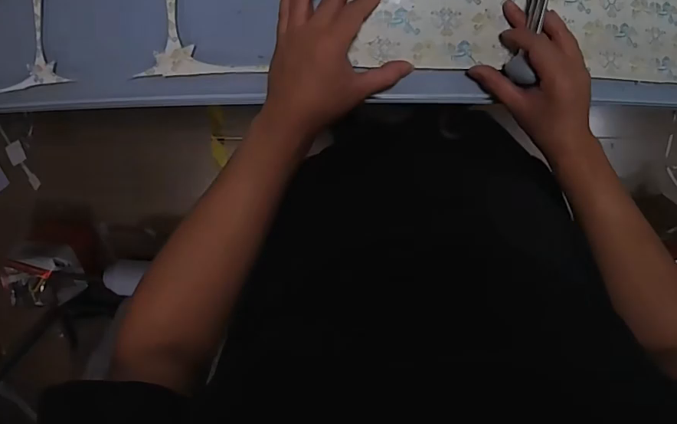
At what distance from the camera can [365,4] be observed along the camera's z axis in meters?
0.40

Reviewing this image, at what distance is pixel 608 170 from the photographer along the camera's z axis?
0.41 metres

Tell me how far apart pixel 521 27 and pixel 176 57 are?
1.145ft

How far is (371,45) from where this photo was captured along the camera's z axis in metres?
0.44

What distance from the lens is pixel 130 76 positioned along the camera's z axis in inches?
18.22

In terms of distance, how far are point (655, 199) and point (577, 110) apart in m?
1.24

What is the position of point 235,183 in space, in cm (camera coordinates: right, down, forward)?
(-8.9, -2.3, 40.1)

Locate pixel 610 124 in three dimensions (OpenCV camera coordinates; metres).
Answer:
(0.880, -0.258, 1.319)

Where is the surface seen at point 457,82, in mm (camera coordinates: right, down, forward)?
(121, -130, 456)

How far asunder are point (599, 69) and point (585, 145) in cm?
9.9

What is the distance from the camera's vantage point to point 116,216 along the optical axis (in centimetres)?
157.6

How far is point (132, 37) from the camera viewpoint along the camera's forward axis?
443 mm

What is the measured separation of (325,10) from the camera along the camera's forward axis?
398 mm

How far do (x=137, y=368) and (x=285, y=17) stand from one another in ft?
1.09

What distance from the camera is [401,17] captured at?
426 millimetres

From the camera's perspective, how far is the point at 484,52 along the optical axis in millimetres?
432
